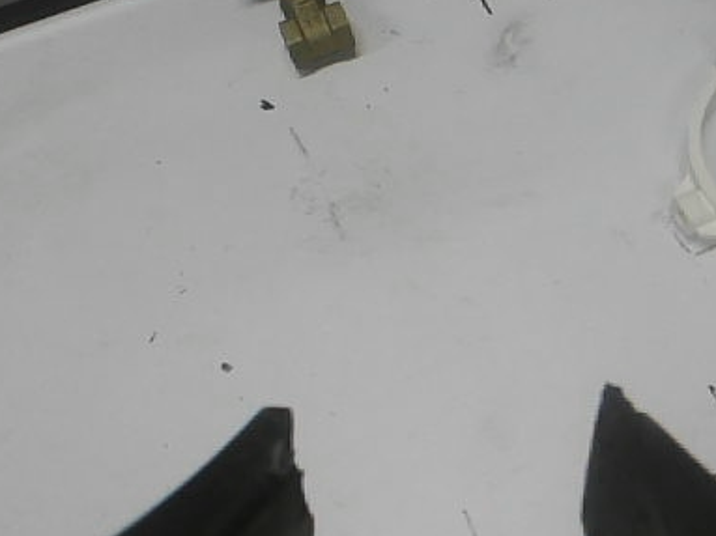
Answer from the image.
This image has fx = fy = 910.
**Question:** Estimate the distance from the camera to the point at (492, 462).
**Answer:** 35.8 centimeters

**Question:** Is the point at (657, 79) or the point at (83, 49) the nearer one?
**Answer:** The point at (657, 79)

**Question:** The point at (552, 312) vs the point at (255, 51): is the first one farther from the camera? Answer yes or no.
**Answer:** No

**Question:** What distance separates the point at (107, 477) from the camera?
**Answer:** 38.5 centimeters

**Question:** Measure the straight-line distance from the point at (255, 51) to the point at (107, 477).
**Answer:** 22.8 centimeters

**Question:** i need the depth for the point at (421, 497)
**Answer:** 35.7 centimeters

